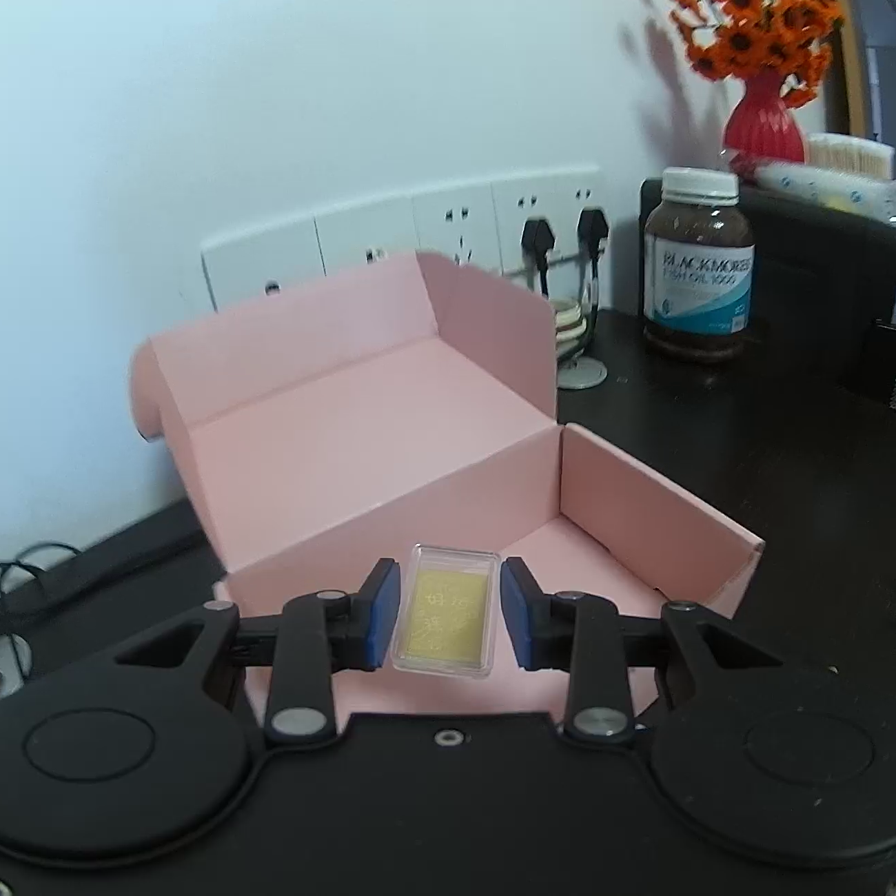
Prompt: how wide would u say the gold card is
Measure in cm. Round it.
Response: 2 centimetres

Prompt: Estimate how far from the lens the pink cardboard box is. Measure in cm. Round it.
Response: 26 centimetres

